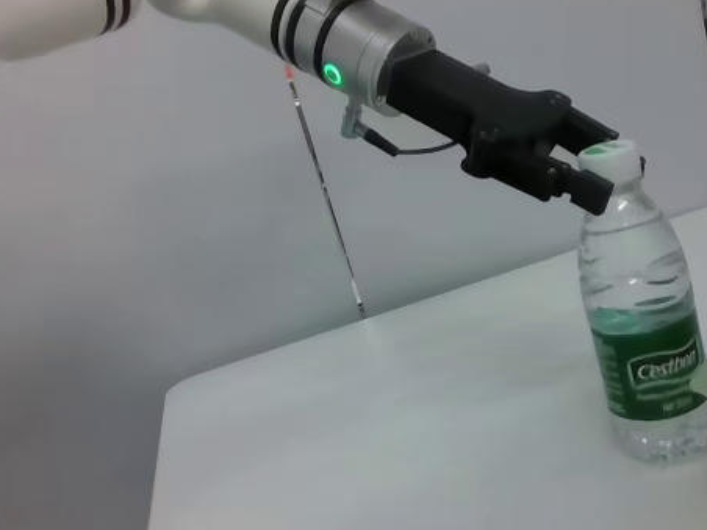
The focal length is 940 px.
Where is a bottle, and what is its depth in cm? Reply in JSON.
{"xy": [637, 290], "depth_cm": 50.8}
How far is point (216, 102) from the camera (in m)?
0.865
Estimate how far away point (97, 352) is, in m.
0.901
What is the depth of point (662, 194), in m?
0.990
